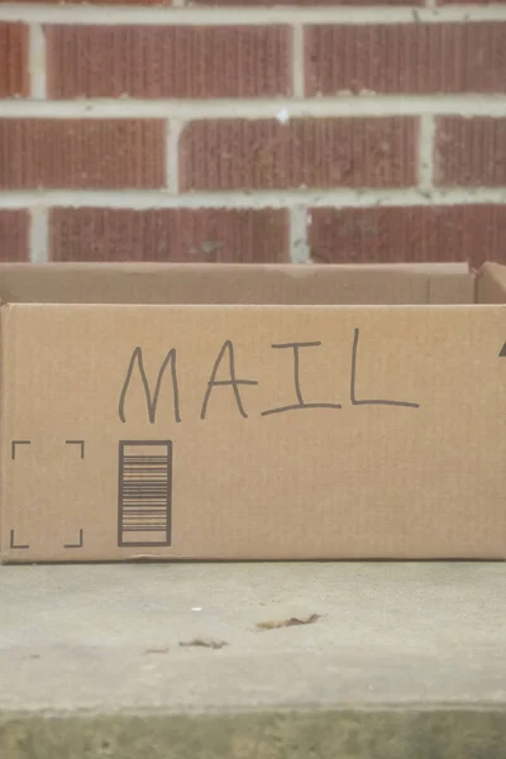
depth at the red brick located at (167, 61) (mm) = 1175
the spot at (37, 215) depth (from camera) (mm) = 1189
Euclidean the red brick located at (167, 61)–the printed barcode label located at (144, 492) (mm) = 421
